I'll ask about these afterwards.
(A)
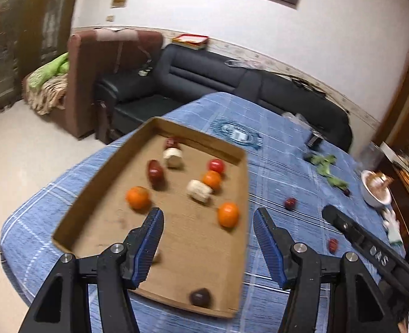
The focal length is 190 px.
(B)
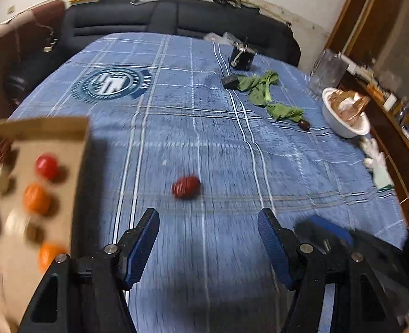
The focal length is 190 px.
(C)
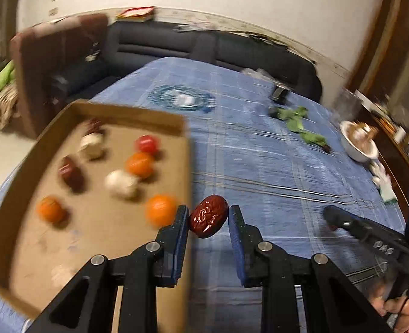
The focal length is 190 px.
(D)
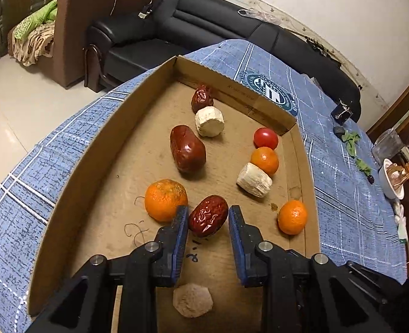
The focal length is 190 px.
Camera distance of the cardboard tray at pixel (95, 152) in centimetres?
About 11.7 cm
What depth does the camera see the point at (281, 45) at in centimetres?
About 101.1 cm
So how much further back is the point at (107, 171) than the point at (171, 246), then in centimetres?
About 6.0 cm
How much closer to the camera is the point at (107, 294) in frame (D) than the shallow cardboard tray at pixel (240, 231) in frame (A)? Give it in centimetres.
17.7 cm
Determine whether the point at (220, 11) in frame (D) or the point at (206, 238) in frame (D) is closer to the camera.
The point at (206, 238) in frame (D)
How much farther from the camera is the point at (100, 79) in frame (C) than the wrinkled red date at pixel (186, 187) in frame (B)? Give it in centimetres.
98.8 cm
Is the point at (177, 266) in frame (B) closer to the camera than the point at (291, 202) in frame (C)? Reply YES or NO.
YES
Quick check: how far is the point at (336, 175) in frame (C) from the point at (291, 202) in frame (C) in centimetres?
About 17.2 cm
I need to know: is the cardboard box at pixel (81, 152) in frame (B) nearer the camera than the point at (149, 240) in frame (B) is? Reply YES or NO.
NO
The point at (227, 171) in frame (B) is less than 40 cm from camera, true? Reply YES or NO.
YES
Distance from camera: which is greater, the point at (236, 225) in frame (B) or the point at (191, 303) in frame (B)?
The point at (236, 225) in frame (B)
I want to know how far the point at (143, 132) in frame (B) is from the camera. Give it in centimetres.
About 23.0 cm
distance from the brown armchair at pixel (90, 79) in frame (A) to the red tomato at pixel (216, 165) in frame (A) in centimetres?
About 137.8 cm
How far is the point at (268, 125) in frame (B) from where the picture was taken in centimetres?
About 28.0 cm
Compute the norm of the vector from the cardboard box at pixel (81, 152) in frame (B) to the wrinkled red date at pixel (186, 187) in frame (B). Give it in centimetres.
About 11.2 cm
